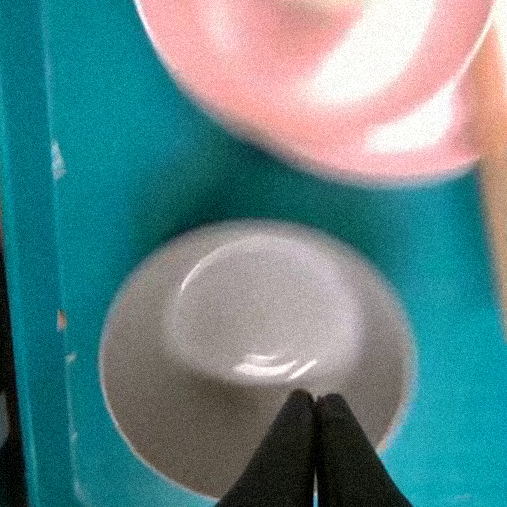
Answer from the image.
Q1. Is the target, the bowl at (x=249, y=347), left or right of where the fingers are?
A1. left

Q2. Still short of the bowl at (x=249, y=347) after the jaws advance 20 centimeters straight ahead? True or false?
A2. false

